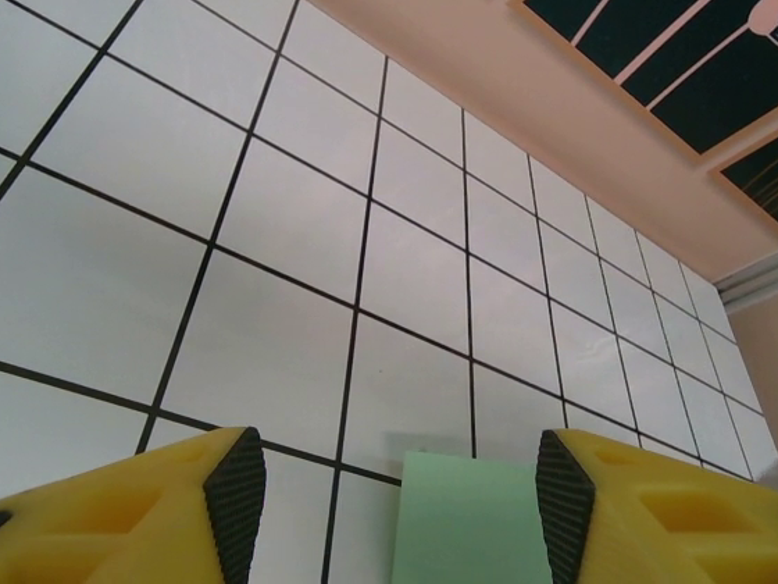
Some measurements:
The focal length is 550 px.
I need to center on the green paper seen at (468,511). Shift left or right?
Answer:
right
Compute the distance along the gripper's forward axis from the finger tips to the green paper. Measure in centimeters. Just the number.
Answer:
14.7
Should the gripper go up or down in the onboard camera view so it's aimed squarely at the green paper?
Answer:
down
